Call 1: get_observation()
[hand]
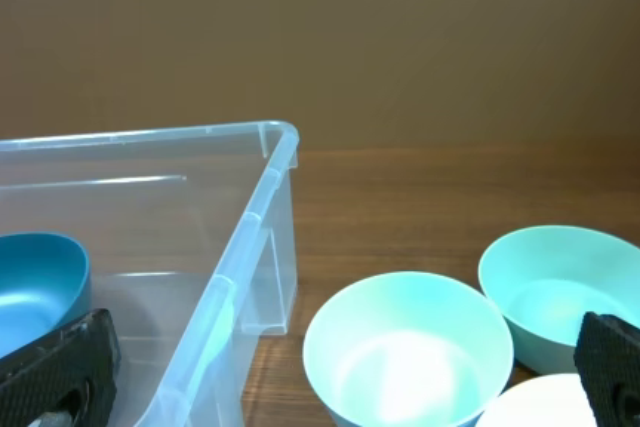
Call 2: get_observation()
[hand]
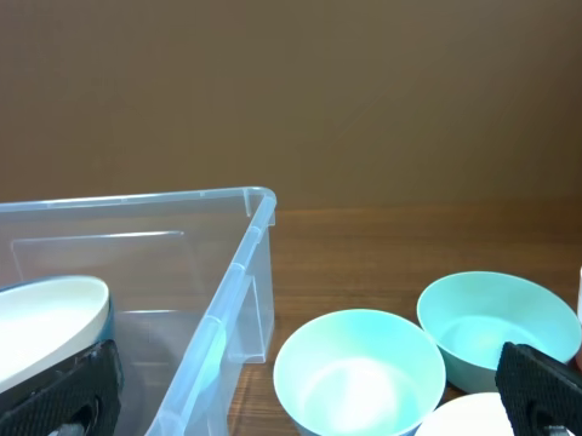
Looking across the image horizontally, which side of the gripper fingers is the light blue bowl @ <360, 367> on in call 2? right
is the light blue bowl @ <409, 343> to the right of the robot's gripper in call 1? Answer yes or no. Yes
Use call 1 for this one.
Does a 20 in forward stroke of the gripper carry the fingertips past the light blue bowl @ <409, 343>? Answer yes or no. Yes
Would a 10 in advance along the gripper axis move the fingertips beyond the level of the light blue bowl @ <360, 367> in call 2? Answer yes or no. Yes
